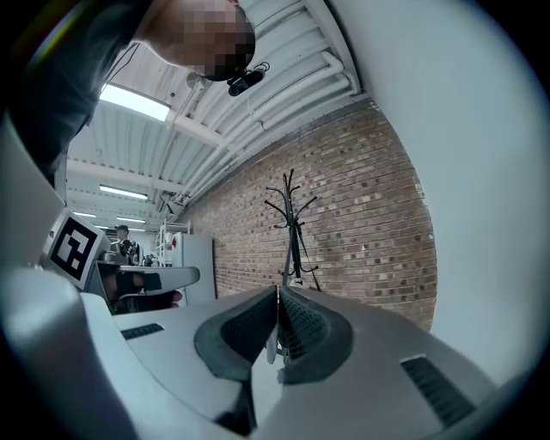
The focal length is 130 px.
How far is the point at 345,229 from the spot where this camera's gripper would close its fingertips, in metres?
0.99

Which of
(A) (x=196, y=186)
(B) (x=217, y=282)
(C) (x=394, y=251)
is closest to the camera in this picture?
(C) (x=394, y=251)

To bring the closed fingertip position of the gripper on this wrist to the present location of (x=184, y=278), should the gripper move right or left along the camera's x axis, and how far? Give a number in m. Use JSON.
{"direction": "left", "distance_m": 0.117}

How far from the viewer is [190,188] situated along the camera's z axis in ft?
7.82

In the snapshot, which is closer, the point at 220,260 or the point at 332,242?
the point at 332,242

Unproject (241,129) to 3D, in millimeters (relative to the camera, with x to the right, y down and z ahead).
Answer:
(-413, -1028, 1251)

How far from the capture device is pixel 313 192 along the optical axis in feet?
3.75

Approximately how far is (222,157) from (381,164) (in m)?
2.02

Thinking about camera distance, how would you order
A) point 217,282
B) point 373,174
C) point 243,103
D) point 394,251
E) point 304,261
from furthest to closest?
point 217,282, point 243,103, point 304,261, point 373,174, point 394,251

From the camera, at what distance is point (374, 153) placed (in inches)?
33.28

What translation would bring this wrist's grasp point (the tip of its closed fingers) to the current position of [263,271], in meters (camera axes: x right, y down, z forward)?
(-0.152, 0.499, 1.262)

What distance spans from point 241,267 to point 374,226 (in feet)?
4.99

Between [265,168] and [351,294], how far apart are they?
1.58 meters

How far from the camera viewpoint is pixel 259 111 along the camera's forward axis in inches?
42.01

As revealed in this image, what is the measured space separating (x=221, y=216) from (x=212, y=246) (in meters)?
0.55

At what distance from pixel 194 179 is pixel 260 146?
4.377ft

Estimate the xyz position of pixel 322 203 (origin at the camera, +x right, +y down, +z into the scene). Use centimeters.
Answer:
(38.5, -15.2, 107.7)

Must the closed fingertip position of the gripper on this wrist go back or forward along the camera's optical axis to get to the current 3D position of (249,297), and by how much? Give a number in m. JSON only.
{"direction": "back", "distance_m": 0.020}

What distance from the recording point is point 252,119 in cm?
114.8

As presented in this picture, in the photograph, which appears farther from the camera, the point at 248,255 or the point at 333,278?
the point at 248,255

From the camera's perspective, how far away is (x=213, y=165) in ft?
6.27

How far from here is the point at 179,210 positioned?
11.218 ft

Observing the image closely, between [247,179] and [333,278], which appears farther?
[247,179]

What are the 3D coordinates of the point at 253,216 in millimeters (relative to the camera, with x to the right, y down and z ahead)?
(-291, -48, 1556)

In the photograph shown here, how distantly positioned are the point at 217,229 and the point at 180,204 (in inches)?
72.68

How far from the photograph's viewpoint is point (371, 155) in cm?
85.8

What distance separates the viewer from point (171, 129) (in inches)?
52.74
